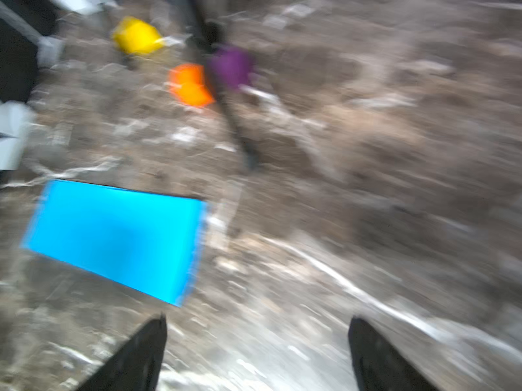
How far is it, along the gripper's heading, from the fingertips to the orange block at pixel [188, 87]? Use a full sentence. In the pointing direction, the distance still to close between the jaws and the orange block at pixel [188, 87] is 0.217 m.
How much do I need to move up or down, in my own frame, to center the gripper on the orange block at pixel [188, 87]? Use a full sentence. In the wrist view, the vertical jog that puts the tool tip in line with the orange block at pixel [188, 87] is 0.083 m up.
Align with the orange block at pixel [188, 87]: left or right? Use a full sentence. The lateral correction needed for the orange block at pixel [188, 87] is to the left.
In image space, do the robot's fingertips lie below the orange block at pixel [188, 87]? Yes.
